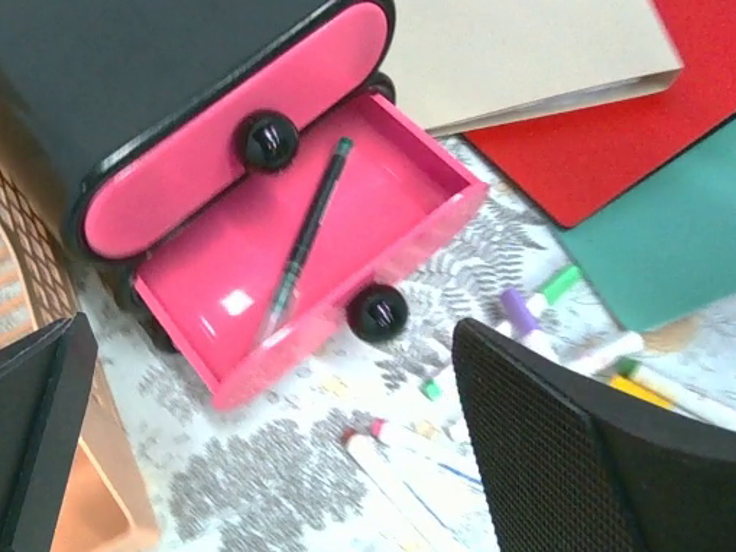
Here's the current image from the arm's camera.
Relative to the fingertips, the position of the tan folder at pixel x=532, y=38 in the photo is higher.
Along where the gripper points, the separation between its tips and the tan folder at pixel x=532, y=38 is 32 centimeters.
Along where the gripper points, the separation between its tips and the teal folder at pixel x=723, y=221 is 18 centimeters.
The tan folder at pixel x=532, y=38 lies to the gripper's right.
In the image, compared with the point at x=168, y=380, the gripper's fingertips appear higher.
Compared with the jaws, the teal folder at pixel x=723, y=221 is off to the right.
